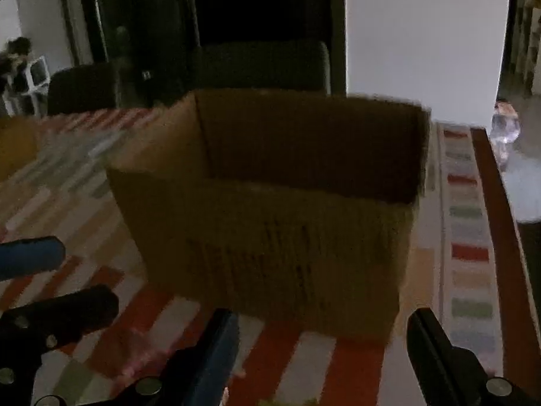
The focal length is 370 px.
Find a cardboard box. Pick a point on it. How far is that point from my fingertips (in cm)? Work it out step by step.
Where the fingertips would meet: at (325, 317), depth ≈ 12.9 cm
Cardboard box: at (269, 206), depth ≈ 21.3 cm
Ahead = object depth - fingertip depth = 21.3 - 12.9 = 8.4 cm
Right of the fingertips ≈ -3.2 cm
Down from the fingertips ≈ -4.3 cm
Total distance = √(ahead² + right² + down²) = √(8.4² + (-3.2)² + (-4.3)²) = 10.0 cm
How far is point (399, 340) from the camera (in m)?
0.293
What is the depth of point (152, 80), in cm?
173.4
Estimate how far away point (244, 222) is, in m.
0.229
